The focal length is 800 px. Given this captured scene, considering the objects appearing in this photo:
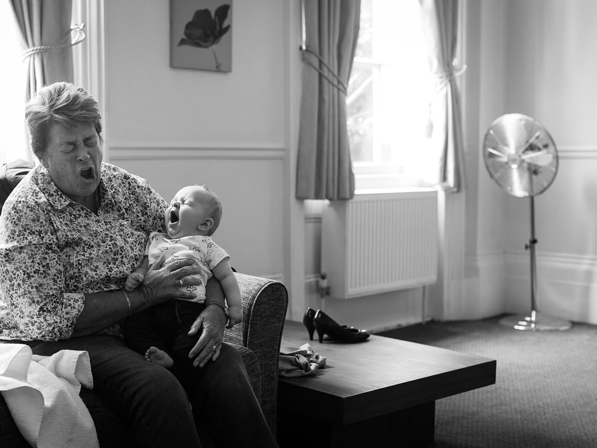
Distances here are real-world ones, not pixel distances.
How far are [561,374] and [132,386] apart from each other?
2554mm

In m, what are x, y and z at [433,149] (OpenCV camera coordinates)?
(0.82, -0.46, 4.88)

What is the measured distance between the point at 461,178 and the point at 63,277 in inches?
130

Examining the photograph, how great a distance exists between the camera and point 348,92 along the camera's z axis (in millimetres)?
4783

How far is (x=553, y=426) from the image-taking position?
307cm

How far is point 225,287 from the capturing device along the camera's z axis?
2.31m

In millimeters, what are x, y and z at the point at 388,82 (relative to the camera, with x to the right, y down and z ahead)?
(567, -887, 5017)

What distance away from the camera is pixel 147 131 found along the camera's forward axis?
3.56 m

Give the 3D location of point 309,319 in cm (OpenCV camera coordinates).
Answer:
(4, 37, 311)

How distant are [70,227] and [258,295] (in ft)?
1.91

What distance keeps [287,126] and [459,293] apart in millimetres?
1768

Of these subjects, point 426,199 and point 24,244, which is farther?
point 426,199

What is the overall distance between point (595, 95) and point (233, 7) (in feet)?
8.13

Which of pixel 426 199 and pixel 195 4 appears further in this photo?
pixel 426 199

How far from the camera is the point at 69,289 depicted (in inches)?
84.1

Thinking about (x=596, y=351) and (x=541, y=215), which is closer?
(x=596, y=351)

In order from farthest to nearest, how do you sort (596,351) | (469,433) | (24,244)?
(596,351) → (469,433) → (24,244)

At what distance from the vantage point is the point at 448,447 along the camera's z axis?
9.35 ft

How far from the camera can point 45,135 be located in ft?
7.16

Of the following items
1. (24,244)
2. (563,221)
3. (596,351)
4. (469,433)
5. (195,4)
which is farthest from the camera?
(563,221)

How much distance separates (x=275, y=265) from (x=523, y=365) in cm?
134

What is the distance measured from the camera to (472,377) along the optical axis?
9.16ft

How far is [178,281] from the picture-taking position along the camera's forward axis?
2.20 meters
